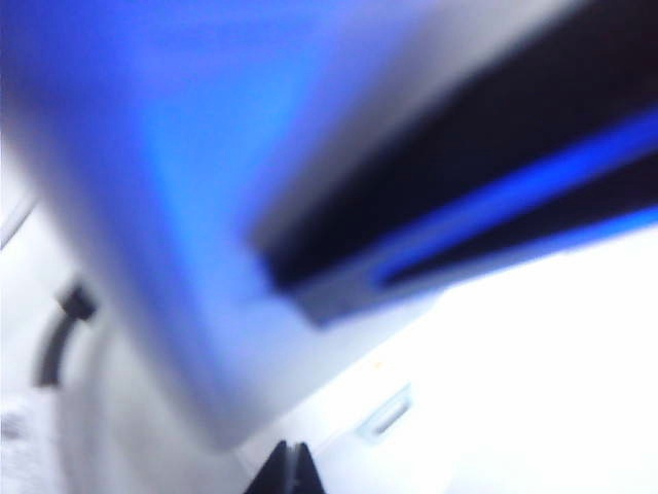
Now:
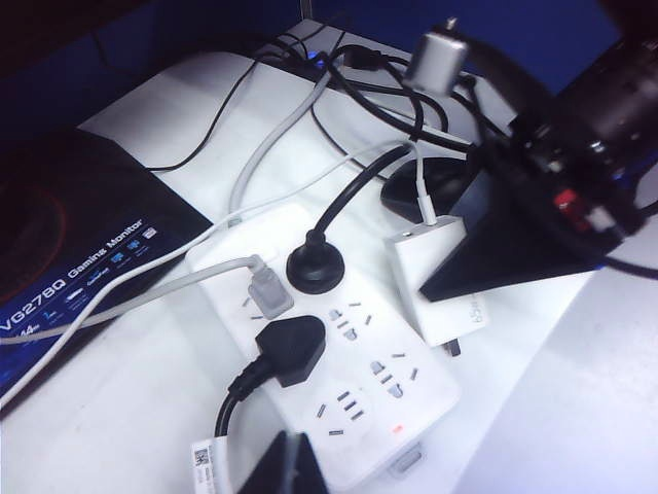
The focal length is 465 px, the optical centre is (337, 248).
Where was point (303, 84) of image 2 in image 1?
out of view
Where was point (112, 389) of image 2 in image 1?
out of view
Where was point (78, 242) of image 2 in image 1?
out of view
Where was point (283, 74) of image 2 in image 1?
out of view
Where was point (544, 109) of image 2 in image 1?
moved
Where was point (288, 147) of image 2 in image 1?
out of view
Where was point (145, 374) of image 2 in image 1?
out of view
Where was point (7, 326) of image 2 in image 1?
out of view
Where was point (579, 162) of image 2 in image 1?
moved
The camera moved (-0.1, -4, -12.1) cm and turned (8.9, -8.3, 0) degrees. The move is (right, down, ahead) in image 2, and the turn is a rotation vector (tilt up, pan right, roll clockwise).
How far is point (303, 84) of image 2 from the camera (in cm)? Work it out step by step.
Match in image 1: out of view, so can't triangulate
Depth by eye ≈ 49.0 cm
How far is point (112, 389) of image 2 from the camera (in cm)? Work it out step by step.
Match in image 1: out of view, so can't triangulate
Depth by eye ≈ 29.8 cm
